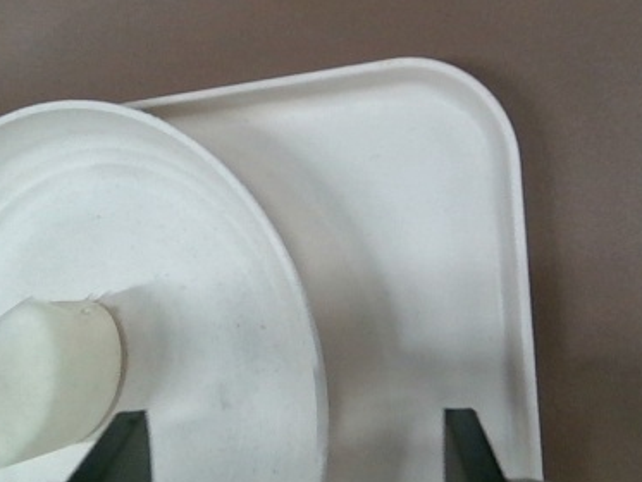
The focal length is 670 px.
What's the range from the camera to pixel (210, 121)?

230 mm.

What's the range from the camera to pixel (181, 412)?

234 mm.

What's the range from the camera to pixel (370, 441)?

205 mm.

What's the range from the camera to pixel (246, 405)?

223 mm.

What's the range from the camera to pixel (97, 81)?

253 mm.

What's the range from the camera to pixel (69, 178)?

240 mm.

